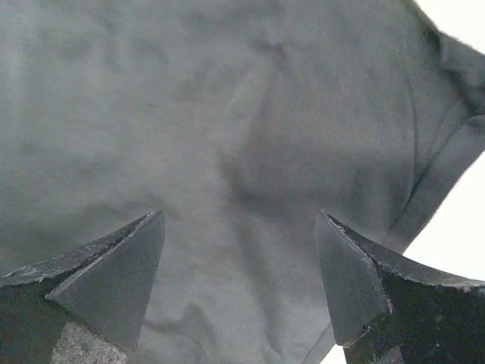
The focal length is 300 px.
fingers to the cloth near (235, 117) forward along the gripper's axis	0.06 metres
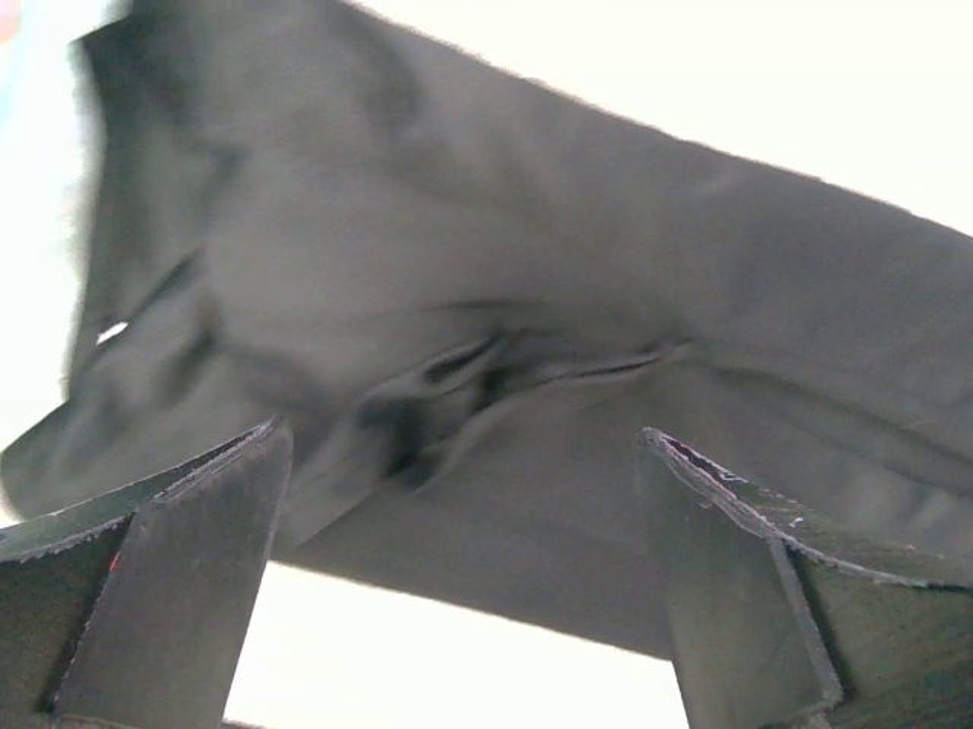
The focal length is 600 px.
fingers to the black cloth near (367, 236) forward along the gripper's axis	0.09 metres
